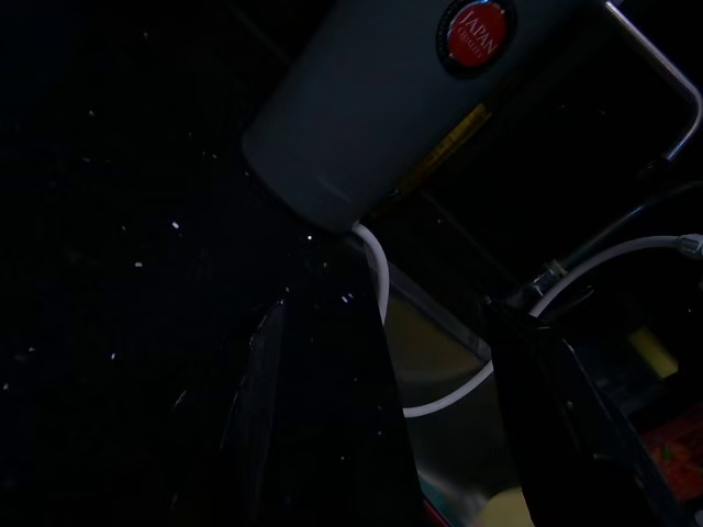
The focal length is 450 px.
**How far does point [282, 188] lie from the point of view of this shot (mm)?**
Looking through the camera, point [282, 188] is about 321 millimetres away.

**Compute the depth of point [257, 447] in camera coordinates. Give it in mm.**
From the viewpoint of this photo, point [257, 447] is 79 millimetres away.

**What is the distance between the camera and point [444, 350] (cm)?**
Point [444, 350] appears at a camera distance of 51.5 centimetres.

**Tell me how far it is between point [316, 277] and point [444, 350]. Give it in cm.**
distance from point [316, 277] to point [444, 350] is roughly 26.4 centimetres

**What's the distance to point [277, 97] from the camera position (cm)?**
In this image, the depth of point [277, 97] is roughly 31.3 centimetres.

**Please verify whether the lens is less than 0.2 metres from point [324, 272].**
Nope.

